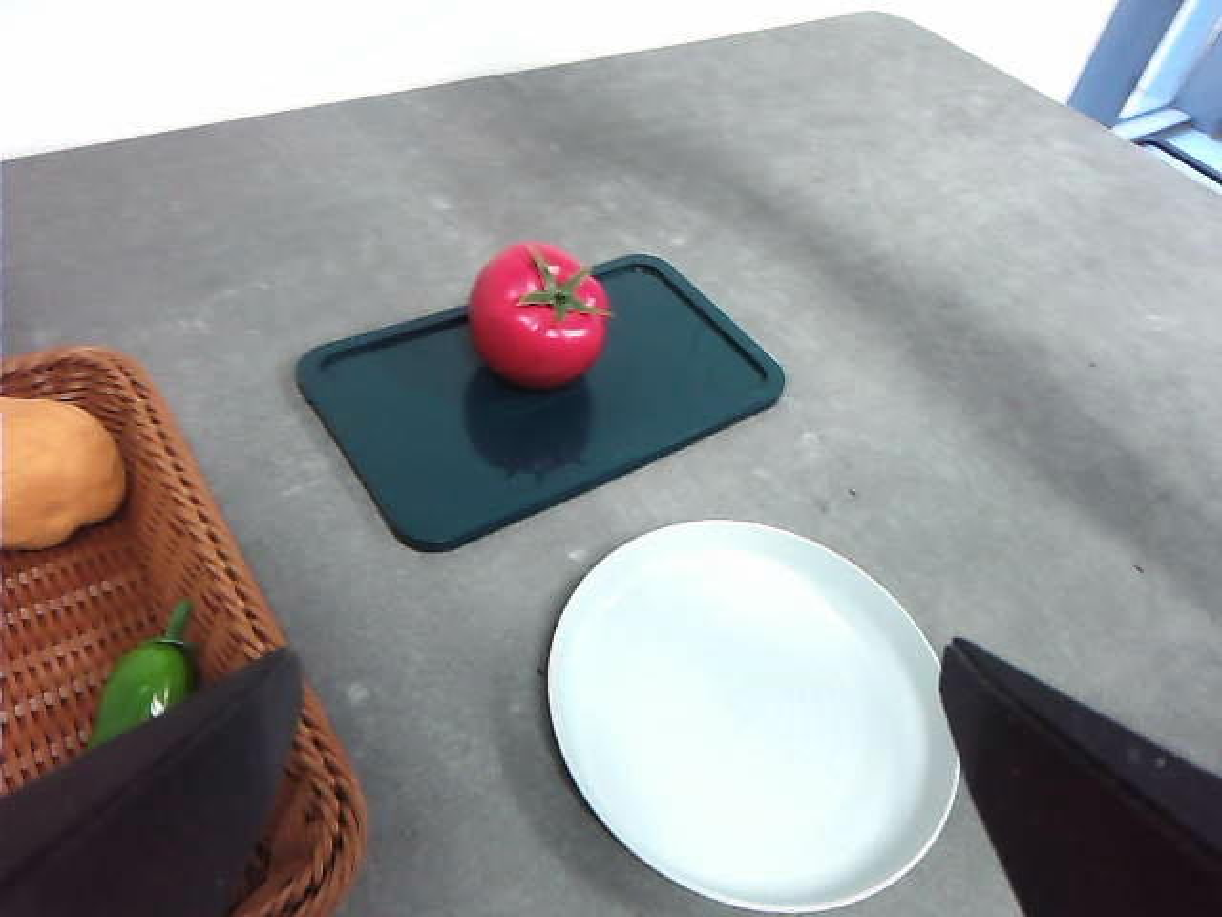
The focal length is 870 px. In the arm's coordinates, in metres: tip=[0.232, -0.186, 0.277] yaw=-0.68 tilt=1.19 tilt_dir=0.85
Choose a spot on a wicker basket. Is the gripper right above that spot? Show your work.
Wicker basket: at (306, 822)
Spot straight below the gripper: below the picture
Offset right in the picture ≈ -0.087 m
Offset up in the picture ≈ 0.062 m
Picture right, in the arm's axes = (cos(yaw), sin(yaw)) = (cos(-0.68), sin(-0.68)) = (0.778, -0.629)
Picture up, in the arm's axes = (-sin(yaw), cos(yaw)) = (0.629, 0.778)
Move = offset right · picture right + offset up · picture up = -0.087 · (0.778, -0.629) + 0.062 · (0.629, 0.778) = (-0.029, 0.103) m
Goal = tip + move = (0.232, -0.186) + (-0.029, 0.103) = (0.203, -0.083) m
Distance to move = √((-0.029)² + 0.103²) = 0.107 m
Lined up (within 0.02 m)? 0.107 ≥ 0.02, so no
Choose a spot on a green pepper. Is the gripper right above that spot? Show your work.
Green pepper: at (142, 686)
Spot straight below the gripper: below the picture
Offset right in the picture ≈ -0.159 m
Offset up in the picture ≈ 0.109 m
Picture right, in the arm's axes = (cos(yaw), sin(yaw)) = (cos(-0.68), sin(-0.68)) = (0.778, -0.629)
Picture up, in the arm's axes = (-sin(yaw), cos(yaw)) = (0.629, 0.778)
Move = offset right · picture right + offset up · picture up = -0.159 · (0.778, -0.629) + 0.109 · (0.629, 0.778) = (-0.055, 0.185) m
Goal = tip + move = (0.232, -0.186) + (-0.055, 0.185) = (0.177, -0.001) m
Distance to move = √((-0.055)² + 0.185²) = 0.193 m
Lined up (within 0.02 m)? 0.193 ≥ 0.02, so no
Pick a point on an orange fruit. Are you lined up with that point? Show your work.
Orange fruit: at (58, 472)
Spot straight below the gripper: below the picture
Offset right in the picture ≈ -0.220 m
Offset up in the picture ≈ 0.193 m
Picture right, in the arm's axes = (cos(yaw), sin(yaw)) = (cos(-0.68), sin(-0.68)) = (0.778, -0.629)
Picture up, in the arm's axes = (-sin(yaw), cos(yaw)) = (0.629, 0.778)
Move = offset right · picture right + offset up · picture up = -0.220 · (0.778, -0.629) + 0.193 · (0.629, 0.778) = (-0.050, 0.289) m
Goal = tip + move = (0.232, -0.186) + (-0.050, 0.289) = (0.182, 0.103) m
Distance to move = √((-0.050)² + 0.289²) = 0.293 m
Lined up (within 0.02 m)? 0.293 ≥ 0.02, so no
